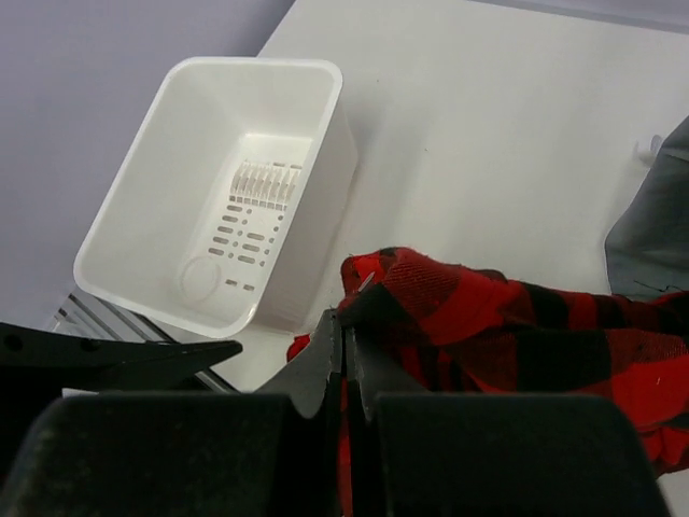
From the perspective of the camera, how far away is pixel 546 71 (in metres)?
0.589

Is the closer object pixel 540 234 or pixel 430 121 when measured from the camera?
pixel 540 234

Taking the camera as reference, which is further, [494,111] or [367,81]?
[367,81]

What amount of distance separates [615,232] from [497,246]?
0.430 ft

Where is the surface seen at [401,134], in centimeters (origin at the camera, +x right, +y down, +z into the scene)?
(7.8, -19.3, 63.1)

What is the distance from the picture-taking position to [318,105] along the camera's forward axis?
1.881 feet

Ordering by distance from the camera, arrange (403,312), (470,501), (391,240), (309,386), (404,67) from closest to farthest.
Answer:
(470,501) → (309,386) → (403,312) → (391,240) → (404,67)

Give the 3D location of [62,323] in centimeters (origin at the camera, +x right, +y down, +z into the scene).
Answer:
(-49.4, 10.5, 72.1)

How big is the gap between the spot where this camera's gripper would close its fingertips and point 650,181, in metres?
0.333

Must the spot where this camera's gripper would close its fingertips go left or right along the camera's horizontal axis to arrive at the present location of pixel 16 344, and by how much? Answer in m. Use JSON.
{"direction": "left", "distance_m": 0.147}

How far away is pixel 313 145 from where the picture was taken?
0.465m

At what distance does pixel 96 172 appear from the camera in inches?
26.65

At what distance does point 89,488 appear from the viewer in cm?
3.0

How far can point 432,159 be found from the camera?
1.967ft

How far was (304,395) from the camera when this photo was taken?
7.5 centimetres

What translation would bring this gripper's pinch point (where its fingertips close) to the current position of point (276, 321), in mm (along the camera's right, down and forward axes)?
(-82, 48, 337)

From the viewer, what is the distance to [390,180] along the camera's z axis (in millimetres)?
611

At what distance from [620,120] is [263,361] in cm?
56.7

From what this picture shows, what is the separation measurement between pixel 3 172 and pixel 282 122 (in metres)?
0.390

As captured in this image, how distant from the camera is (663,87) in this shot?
0.531m

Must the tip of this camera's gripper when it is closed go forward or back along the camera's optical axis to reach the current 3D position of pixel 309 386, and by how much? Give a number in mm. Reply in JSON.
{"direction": "back", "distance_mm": 69}

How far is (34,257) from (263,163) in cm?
39.0

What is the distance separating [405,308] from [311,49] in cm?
73.0

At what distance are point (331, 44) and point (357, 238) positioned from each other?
0.381m

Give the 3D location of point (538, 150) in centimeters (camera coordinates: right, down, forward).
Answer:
(25.2, -15.0, 55.6)

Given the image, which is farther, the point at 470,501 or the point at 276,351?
the point at 276,351

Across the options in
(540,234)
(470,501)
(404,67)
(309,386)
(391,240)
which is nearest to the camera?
(470,501)
